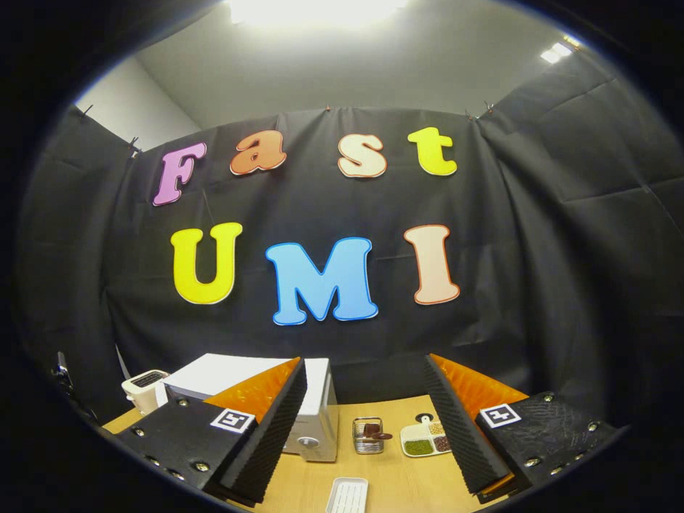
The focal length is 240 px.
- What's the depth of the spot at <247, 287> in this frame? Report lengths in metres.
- 0.724 m
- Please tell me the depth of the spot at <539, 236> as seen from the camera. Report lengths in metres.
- 0.604 m
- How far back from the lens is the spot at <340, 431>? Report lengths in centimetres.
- 48.2 cm
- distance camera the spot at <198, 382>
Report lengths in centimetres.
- 40.4 cm
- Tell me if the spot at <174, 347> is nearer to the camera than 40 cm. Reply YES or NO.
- NO
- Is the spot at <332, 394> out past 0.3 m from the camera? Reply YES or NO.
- YES
